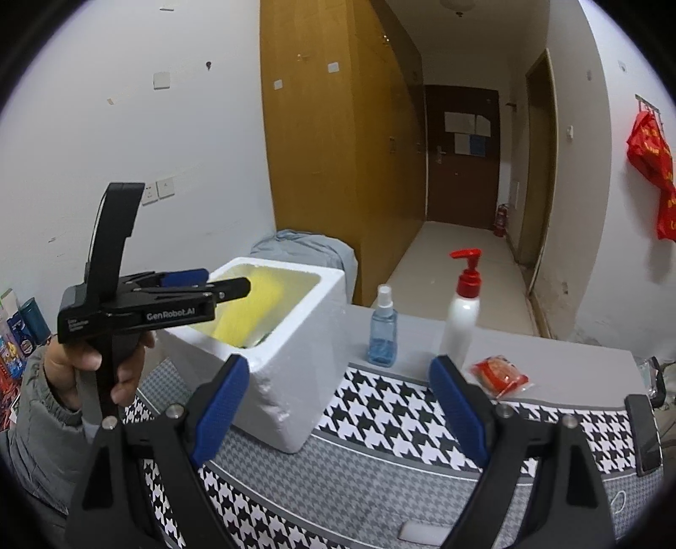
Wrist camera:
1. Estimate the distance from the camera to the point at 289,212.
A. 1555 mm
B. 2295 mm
A
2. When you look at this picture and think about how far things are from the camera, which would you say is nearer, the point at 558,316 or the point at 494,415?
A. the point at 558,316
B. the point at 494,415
B
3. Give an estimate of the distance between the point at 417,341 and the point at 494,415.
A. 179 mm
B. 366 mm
B
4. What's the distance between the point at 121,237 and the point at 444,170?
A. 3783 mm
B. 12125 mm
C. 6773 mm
A
